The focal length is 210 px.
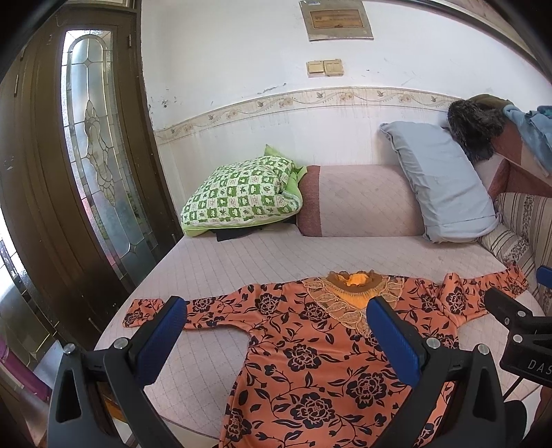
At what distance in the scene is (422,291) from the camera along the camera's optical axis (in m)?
0.392

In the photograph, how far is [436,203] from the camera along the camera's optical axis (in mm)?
519

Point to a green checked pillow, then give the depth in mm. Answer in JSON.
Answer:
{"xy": [242, 196], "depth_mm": 682}

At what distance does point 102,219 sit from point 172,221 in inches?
19.92

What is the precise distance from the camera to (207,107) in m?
0.944

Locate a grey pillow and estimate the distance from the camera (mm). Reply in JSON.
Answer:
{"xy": [445, 185], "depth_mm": 522}

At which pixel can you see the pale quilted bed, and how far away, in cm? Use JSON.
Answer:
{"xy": [242, 254], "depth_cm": 69.0}

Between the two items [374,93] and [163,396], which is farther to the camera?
[374,93]

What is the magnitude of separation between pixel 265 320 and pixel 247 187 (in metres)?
0.427

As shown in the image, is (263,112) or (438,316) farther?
(263,112)

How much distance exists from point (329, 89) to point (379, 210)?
1.966 feet

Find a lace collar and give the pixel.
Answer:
(359, 319)

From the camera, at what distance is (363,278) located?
1.596ft

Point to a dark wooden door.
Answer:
[86,165]

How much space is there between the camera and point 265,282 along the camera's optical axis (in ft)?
1.799

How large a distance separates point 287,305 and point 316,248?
261mm

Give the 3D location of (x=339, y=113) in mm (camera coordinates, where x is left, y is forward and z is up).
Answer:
(-294, 817, 561)

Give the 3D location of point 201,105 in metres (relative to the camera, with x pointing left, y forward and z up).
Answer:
(0.400, 0.943, 0.715)

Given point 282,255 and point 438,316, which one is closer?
point 438,316

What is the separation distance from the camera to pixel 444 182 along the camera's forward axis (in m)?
0.526

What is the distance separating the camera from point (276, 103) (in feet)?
2.840

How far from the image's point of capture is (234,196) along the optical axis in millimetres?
693

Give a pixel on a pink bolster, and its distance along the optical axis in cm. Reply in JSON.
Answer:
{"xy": [358, 203], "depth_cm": 70.5}
